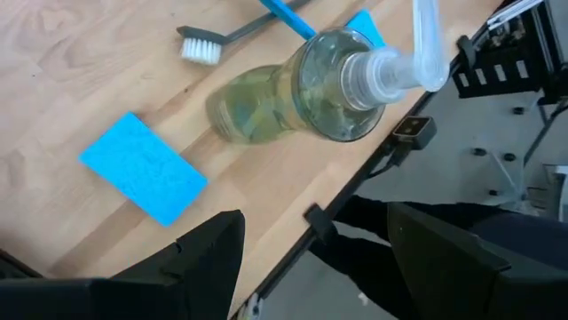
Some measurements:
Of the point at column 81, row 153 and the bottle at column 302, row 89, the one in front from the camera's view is the bottle at column 302, row 89.
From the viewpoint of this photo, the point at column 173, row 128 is 11.6 inches away.
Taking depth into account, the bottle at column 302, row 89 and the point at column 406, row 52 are 15.0 inches apart.
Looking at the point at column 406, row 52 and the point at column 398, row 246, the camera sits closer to the point at column 398, row 246.
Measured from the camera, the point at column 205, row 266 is 2.7 inches away.
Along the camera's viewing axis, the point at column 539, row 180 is 89.3 inches out.
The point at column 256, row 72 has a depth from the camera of 8.7 inches.
